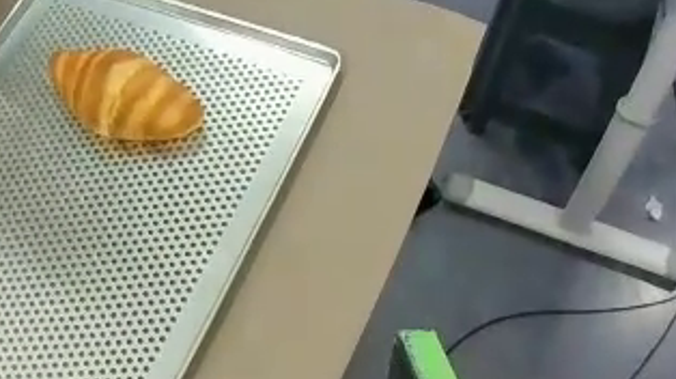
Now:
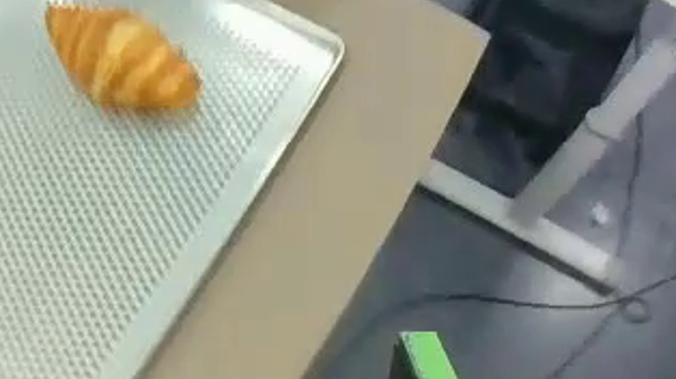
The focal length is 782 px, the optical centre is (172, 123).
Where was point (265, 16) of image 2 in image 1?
[263, 38]
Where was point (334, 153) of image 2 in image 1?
[345, 161]
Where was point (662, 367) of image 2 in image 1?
out of view
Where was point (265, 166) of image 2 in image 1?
[276, 182]
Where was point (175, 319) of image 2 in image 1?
[201, 343]
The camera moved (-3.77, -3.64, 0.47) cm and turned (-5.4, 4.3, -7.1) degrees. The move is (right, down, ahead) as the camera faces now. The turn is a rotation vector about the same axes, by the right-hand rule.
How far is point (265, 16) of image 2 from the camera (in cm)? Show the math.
In image 1: (263, 38)
Lens distortion: small
Without the rotation = (263, 38) rotated by (5.4, -4.3, 7.1) degrees = (219, -28)
Shift in x = 219 − 265 = -46 px
Pixels from centre = 219 − 172 = 47 px
Depth = (focal length × move right − pixels from centre × move ahead) ÷ shift = (782 × (-3.77) − 47 × 0.47) ÷ (-46) = (-2948.14 − 22.09) ÷ (-46) = -2970.23 ÷ (-46) = 64.6 cm
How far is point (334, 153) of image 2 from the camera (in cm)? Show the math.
In image 1: (345, 161)
Lens distortion: small
Without the rotation = (345, 161) rotated by (5.4, -4.3, 7.1) degrees = (283, 105)
Shift in x = 283 − 334 = -51 px
Pixels from centre = 283 − 172 = 111 px
Depth = (focal length × move right − pixels from centre × move ahead) ÷ shift = (782 × (-3.77) − 111 × 0.47) ÷ (-51) = (-2948.14 − 52.17) ÷ (-51) = -3000.31 ÷ (-51) = 58.8 cm
